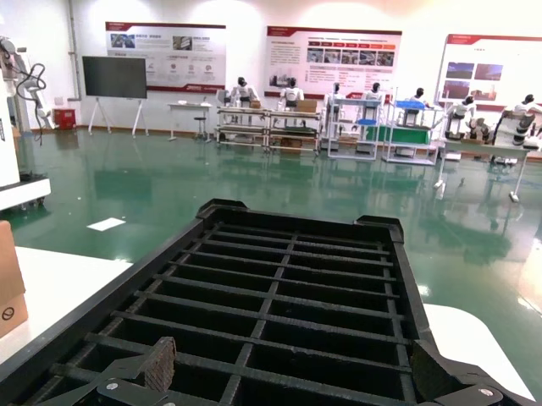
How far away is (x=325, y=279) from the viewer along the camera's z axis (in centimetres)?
44.3

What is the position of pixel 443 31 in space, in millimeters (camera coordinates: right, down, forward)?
(2969, -3023, 5710)

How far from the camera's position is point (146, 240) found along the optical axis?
8.160ft

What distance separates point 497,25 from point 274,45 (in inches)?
150.58

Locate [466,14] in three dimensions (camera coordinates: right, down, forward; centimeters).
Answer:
(330.7, -326.0, 560.6)

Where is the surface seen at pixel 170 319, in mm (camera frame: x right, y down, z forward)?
(-114, 128, 370)

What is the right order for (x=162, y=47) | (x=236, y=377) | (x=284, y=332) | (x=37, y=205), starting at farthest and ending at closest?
(x=162, y=47) → (x=37, y=205) → (x=284, y=332) → (x=236, y=377)

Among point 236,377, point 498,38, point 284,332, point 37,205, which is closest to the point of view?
point 236,377

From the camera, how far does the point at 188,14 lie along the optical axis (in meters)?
6.226

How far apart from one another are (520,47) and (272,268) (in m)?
7.154

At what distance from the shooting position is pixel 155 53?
6.454 metres

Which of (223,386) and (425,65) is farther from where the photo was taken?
(425,65)

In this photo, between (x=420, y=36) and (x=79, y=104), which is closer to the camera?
(x=420, y=36)

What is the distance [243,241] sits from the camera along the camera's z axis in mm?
546

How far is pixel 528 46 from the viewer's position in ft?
18.155

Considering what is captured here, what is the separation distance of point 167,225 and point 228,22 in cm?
495.7

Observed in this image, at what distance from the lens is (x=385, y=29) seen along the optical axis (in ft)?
19.197

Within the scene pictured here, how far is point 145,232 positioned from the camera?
2.638m

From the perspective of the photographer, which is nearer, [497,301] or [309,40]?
[497,301]

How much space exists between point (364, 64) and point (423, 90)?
1149mm

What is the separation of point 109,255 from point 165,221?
0.681 metres

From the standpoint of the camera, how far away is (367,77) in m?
6.092

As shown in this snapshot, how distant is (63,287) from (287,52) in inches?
251.33
